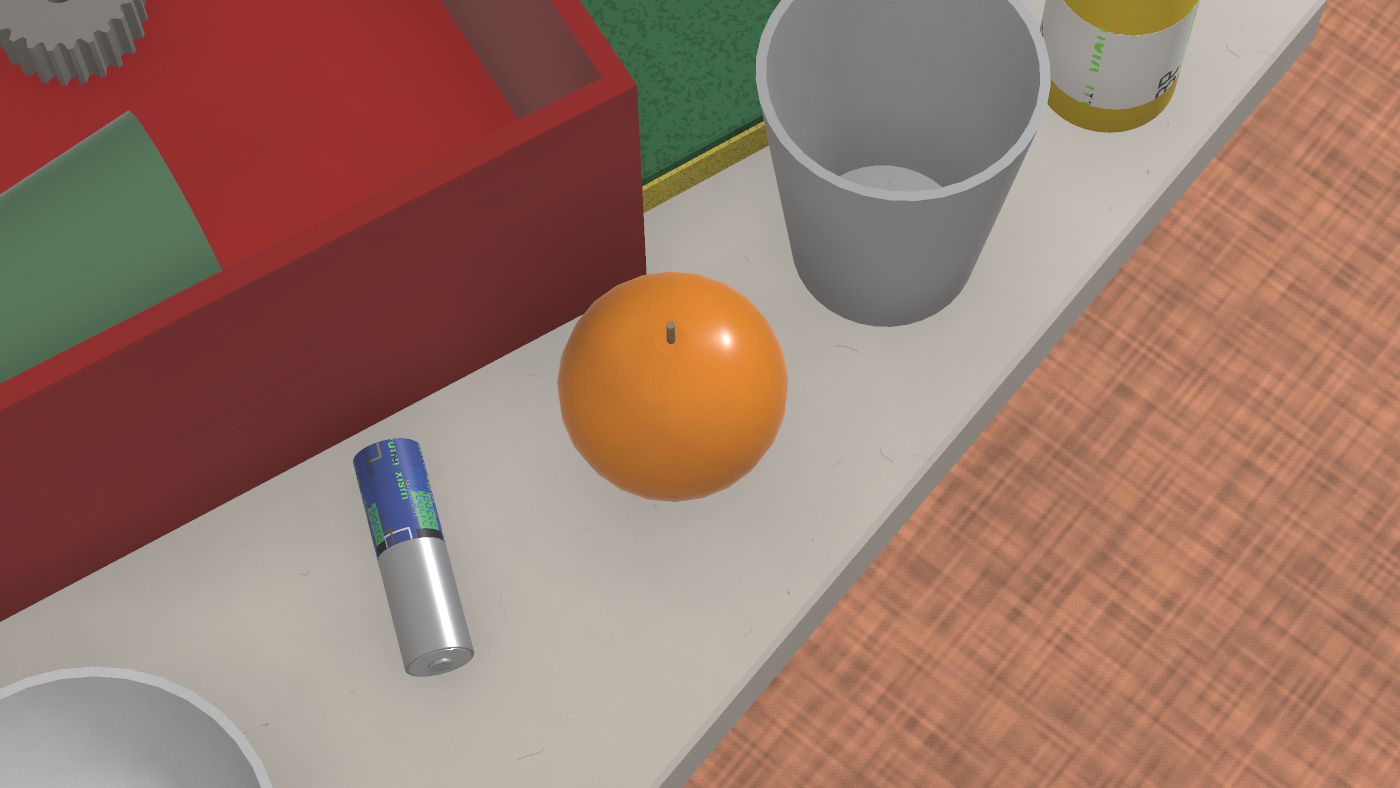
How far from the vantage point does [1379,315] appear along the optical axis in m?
1.630

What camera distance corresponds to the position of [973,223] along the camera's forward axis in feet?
2.730

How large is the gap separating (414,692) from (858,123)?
0.740 ft

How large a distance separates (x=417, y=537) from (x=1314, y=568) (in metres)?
0.834

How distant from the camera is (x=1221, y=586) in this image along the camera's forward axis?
1561 millimetres

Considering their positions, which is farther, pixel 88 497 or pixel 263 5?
pixel 263 5

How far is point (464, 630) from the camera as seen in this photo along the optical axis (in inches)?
33.09

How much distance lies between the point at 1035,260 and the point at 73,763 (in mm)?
335

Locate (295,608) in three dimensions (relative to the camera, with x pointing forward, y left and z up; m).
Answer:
(0.860, 0.122, -0.065)

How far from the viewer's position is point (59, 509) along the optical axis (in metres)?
0.820

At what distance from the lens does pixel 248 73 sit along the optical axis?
3.069ft

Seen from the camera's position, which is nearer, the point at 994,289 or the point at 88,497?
the point at 88,497

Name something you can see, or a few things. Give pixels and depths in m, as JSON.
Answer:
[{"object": "battery", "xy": [413, 557], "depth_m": 0.844}]

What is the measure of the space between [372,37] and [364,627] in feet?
0.675

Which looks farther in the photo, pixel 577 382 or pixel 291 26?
pixel 291 26

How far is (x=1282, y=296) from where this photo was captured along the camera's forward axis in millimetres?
1635

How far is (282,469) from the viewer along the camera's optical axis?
877mm

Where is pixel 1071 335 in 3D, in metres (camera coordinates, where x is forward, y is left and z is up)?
(1.626, -0.212, 0.033)
